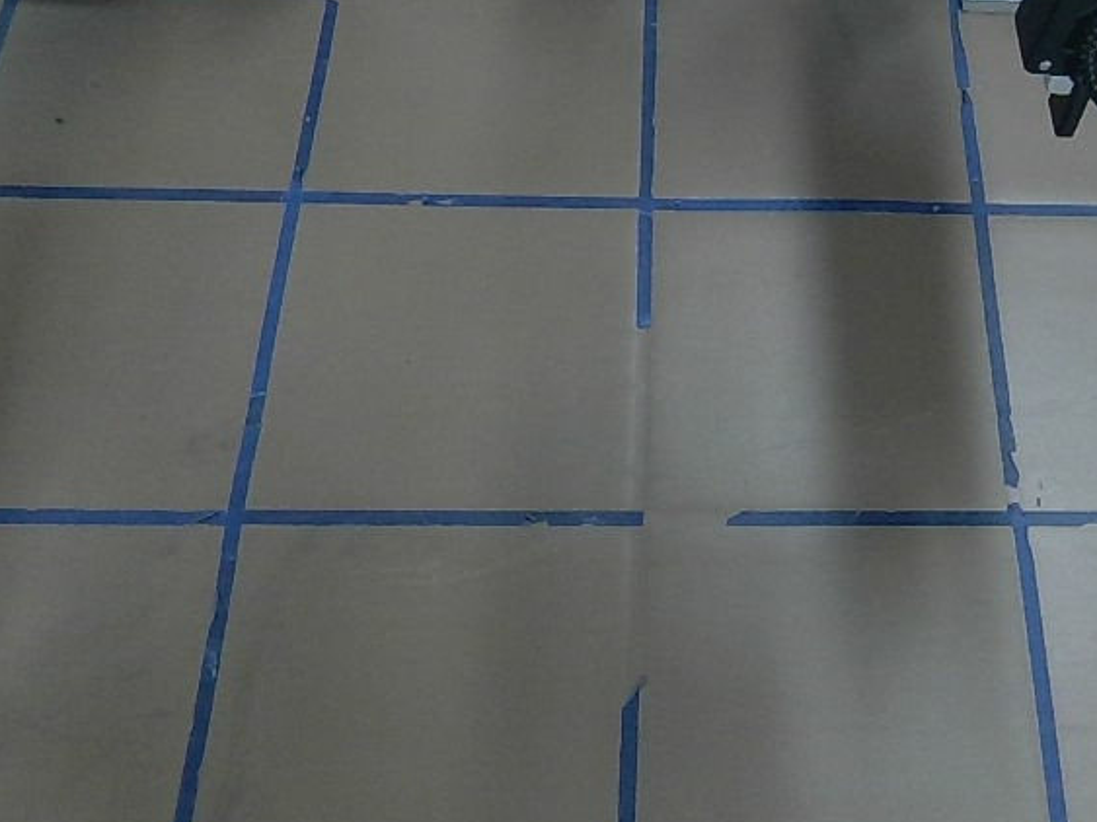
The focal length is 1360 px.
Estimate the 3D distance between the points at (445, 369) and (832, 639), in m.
0.309
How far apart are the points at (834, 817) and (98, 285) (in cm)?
59.4
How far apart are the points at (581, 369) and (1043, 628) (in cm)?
33.9
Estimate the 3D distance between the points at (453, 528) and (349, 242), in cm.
23.0
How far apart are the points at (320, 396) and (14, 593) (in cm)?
20.9
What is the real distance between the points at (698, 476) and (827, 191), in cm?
24.3
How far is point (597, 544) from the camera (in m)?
0.840
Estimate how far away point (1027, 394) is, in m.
0.907
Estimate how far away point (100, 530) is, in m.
0.830
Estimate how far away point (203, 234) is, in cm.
94.2
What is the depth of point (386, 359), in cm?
90.2
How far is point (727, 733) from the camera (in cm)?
79.0
